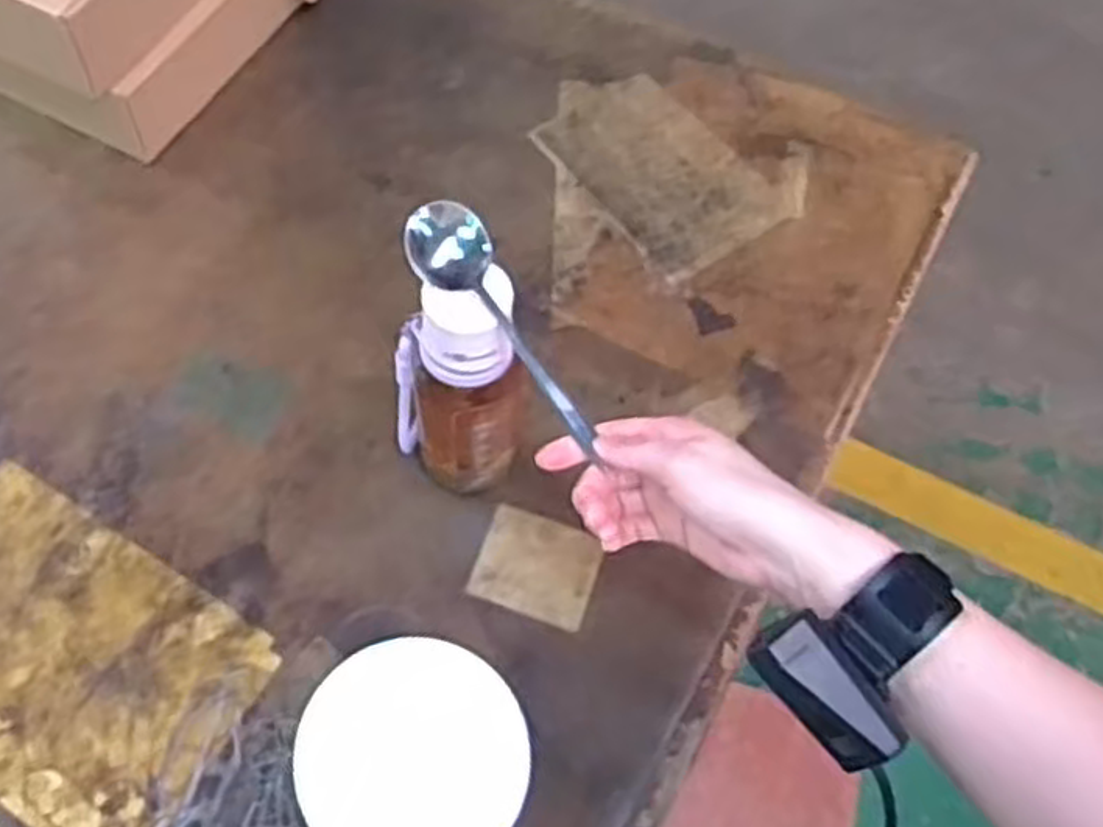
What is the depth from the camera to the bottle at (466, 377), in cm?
69.8
